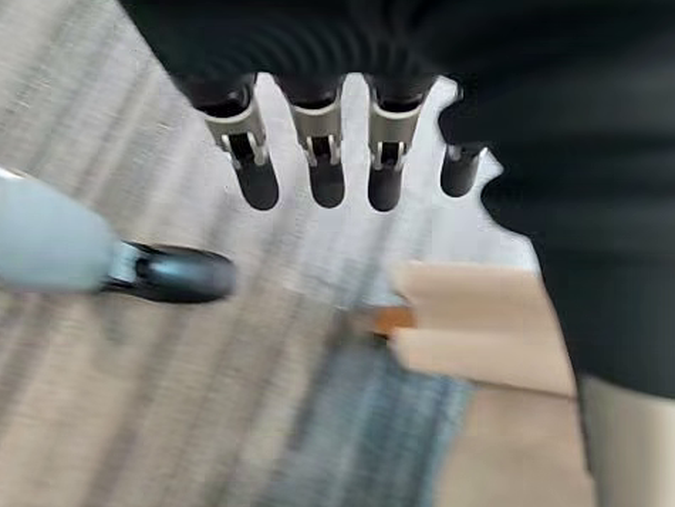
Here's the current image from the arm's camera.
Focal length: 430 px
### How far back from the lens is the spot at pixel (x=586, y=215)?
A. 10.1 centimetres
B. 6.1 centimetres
B. 6.1 centimetres

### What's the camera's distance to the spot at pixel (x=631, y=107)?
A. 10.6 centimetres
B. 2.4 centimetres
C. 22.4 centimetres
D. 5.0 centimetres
D. 5.0 centimetres

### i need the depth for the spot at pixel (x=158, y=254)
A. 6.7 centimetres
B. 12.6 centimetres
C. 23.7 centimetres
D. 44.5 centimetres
D. 44.5 centimetres

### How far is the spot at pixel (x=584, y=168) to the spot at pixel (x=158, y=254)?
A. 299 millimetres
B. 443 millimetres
B. 443 millimetres

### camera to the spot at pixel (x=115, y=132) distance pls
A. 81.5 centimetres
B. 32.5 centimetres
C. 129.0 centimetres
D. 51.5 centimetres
D. 51.5 centimetres

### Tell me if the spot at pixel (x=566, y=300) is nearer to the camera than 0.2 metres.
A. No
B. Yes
B. Yes

